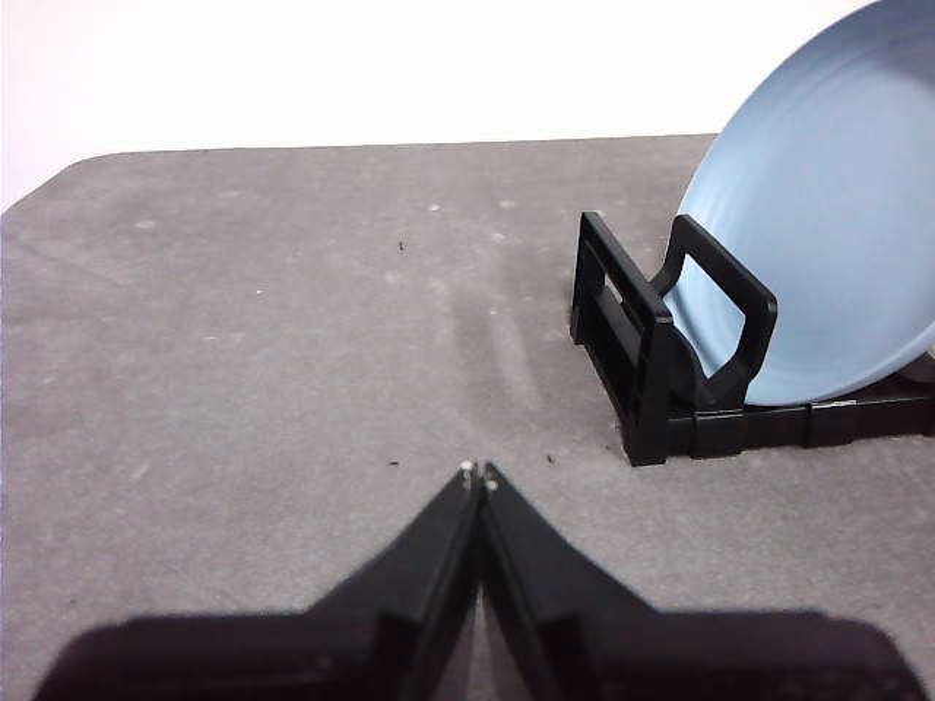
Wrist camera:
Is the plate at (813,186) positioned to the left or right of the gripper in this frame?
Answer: right
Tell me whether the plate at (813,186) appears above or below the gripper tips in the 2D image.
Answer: Above
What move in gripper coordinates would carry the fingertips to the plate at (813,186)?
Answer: Right 17.4 centimeters / up 3.1 centimeters / forward 24.1 centimeters
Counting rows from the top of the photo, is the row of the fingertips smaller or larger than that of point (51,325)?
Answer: Larger
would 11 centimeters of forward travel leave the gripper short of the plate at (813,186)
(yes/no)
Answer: Yes
